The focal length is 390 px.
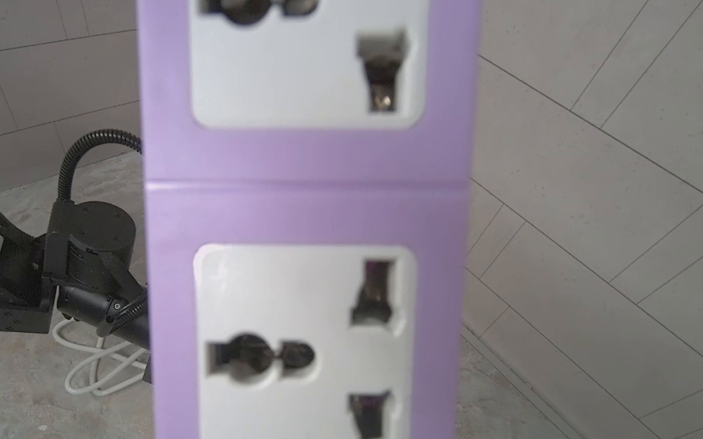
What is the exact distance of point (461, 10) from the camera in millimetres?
65

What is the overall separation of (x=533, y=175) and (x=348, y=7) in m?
0.544

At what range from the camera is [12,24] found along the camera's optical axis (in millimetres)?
608

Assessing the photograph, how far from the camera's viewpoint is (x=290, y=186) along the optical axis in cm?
6.2

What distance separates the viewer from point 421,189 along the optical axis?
0.064 meters

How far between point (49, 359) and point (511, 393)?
684 millimetres

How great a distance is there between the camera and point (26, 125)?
679 millimetres

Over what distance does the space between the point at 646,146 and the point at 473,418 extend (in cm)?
37.9

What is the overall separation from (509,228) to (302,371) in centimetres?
58.2

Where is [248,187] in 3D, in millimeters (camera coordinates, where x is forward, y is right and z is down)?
(61, -16, -4)

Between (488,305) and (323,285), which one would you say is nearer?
(323,285)

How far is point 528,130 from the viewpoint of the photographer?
1.785ft

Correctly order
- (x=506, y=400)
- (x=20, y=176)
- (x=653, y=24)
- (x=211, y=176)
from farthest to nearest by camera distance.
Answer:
(x=20, y=176), (x=506, y=400), (x=653, y=24), (x=211, y=176)

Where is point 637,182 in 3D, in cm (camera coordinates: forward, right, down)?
(48.6, 30.9, -3.2)

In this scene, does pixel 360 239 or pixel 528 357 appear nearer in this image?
pixel 360 239

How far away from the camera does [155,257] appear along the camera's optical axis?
5.9cm

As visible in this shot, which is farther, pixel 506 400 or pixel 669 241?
pixel 506 400

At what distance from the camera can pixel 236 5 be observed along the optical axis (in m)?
0.066

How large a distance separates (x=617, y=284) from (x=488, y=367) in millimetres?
218

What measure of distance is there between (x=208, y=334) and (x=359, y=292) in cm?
2.6

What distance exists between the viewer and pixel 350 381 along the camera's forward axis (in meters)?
0.062

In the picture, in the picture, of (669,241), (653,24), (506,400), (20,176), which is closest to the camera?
(653,24)

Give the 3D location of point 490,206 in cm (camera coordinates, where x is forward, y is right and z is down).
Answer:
(60.5, 19.6, -1.2)
